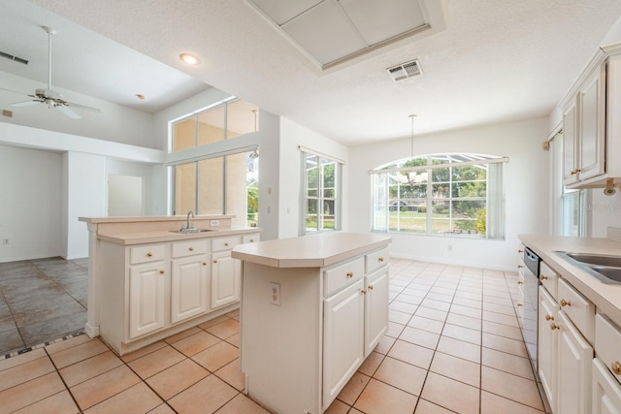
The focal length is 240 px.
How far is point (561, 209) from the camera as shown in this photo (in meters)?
3.73

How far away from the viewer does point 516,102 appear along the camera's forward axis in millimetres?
3570

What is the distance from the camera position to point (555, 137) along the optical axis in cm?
388

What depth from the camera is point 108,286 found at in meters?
2.11

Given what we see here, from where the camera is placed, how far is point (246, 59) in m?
2.55

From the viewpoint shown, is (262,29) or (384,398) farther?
(262,29)

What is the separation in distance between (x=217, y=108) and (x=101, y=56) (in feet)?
6.72

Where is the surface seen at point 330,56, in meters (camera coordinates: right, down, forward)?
(0.18, -1.40, 2.27)

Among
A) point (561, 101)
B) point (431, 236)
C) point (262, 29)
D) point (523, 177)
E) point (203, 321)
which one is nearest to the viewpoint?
point (262, 29)

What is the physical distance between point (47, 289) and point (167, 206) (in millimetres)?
3333

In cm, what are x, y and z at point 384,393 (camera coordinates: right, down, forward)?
(49, 122, 160)

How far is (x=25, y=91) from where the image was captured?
5.29 m

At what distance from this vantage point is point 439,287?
3.67 metres

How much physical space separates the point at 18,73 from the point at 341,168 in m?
7.16

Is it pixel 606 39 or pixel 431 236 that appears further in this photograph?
pixel 431 236

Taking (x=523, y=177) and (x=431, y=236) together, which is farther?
(x=431, y=236)

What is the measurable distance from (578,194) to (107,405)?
508 centimetres

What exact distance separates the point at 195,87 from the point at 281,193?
3.44 meters

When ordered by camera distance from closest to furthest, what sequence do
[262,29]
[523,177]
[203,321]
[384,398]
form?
1. [384,398]
2. [262,29]
3. [203,321]
4. [523,177]

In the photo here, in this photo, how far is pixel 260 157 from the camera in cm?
447

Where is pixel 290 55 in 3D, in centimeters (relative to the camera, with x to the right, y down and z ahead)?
(-20, -153, 247)

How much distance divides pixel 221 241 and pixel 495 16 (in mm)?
3141

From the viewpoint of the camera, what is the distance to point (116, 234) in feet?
7.47
